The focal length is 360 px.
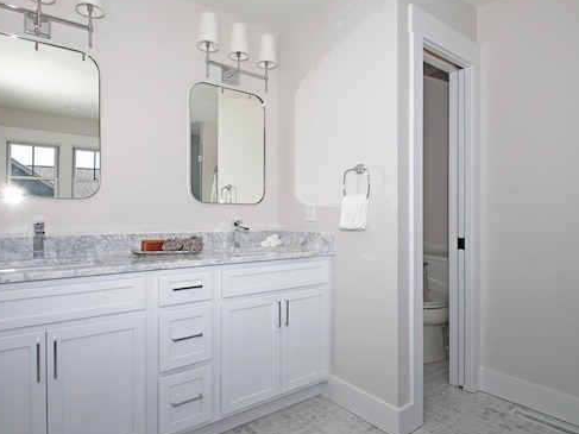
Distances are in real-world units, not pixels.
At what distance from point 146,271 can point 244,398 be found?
87 centimetres

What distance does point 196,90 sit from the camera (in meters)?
2.32

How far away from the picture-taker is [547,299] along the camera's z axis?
2105 millimetres

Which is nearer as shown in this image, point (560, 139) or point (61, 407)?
point (61, 407)

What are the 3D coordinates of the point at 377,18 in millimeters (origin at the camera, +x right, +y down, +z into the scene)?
(467, -1066, 1962)

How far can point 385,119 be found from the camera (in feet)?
6.29

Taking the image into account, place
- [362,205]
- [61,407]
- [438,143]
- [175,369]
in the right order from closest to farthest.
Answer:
[61,407], [175,369], [362,205], [438,143]

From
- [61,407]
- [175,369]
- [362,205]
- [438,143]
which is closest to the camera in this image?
[61,407]

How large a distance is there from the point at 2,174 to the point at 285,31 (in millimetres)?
2022

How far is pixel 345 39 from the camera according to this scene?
2.15 meters

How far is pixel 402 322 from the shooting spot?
1.89 metres

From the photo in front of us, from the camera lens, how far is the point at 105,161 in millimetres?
1957

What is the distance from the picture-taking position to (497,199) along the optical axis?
2308 mm

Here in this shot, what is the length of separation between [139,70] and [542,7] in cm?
234

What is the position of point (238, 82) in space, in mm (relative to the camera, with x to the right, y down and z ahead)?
(-366, -945, 2516)

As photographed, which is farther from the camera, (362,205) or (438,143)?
(438,143)

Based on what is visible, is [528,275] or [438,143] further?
[438,143]

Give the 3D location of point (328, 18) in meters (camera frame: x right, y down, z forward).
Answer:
(0.24, -1.24, 2.27)

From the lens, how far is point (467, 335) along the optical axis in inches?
92.1

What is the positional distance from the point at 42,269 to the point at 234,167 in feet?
4.67

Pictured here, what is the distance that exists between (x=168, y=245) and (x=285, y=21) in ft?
5.75

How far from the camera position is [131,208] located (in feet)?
6.72

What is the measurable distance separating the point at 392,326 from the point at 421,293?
0.25 meters
